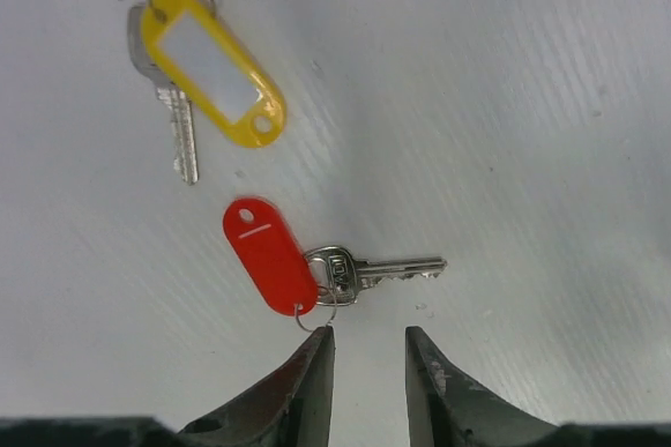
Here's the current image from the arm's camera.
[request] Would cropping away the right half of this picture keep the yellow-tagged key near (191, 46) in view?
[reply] yes
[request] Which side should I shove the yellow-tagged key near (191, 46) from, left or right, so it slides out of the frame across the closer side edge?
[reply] right
